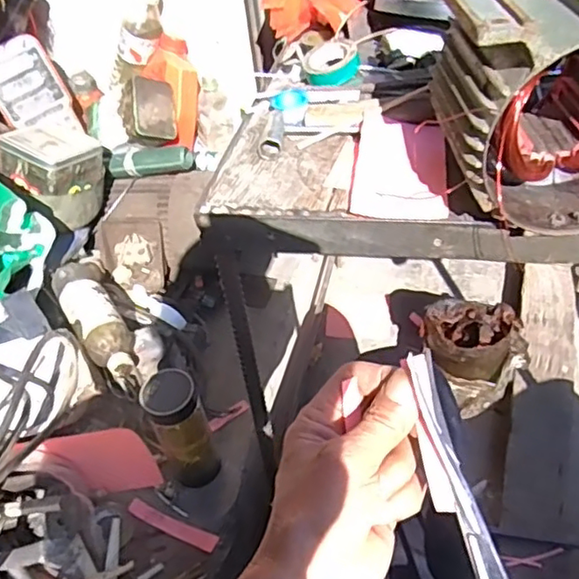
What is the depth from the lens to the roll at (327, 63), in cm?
68.7
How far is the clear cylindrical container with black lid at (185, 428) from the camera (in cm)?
76.7
